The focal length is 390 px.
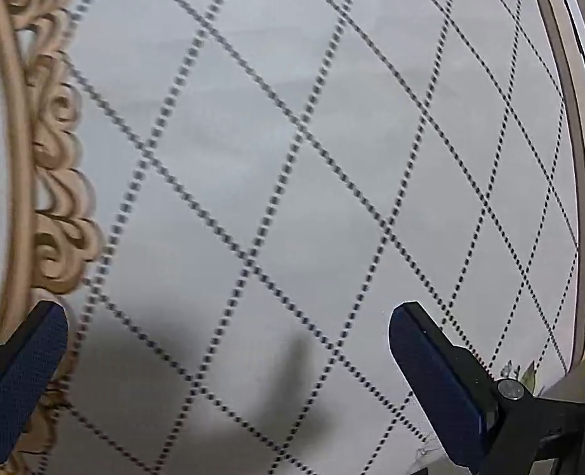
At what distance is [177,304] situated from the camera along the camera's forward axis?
0.157 meters

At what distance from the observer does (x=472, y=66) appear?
0.606ft

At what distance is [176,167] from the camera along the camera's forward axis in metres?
0.150

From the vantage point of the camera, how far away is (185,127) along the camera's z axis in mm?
149

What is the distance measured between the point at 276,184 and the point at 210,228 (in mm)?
33

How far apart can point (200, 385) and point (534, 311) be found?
20.7cm

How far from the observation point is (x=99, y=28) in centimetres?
13.3

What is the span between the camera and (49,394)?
146mm

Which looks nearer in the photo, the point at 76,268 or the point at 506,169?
the point at 76,268

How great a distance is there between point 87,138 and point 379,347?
0.540 ft

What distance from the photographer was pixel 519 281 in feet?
0.690

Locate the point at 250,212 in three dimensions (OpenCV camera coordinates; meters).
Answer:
(-0.017, -0.010, 0.161)

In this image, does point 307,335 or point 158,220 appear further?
point 307,335

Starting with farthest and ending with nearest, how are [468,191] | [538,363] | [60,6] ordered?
[538,363]
[468,191]
[60,6]

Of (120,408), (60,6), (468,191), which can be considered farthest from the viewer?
(468,191)

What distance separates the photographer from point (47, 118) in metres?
0.132

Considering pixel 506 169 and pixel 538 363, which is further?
pixel 538 363

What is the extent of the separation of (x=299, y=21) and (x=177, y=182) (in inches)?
3.55

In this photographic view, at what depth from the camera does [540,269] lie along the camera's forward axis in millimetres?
215

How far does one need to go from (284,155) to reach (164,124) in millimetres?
51

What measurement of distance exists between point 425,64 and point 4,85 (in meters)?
0.200

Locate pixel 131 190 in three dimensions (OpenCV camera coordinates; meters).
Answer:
(-0.064, -0.018, 0.146)

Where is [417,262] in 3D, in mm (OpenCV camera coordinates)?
(62, 13, 186)
